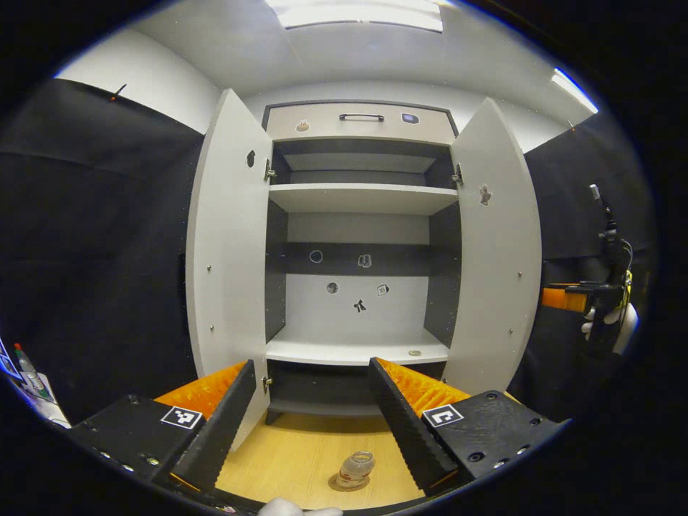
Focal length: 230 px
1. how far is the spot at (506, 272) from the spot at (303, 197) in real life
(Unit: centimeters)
48.0
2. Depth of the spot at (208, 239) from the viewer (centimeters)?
27.1
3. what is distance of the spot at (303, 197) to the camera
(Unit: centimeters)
55.0
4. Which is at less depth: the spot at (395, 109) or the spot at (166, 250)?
spot at (395, 109)
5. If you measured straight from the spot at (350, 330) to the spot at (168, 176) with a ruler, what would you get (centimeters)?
99.8
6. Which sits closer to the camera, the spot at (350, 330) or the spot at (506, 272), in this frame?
spot at (506, 272)
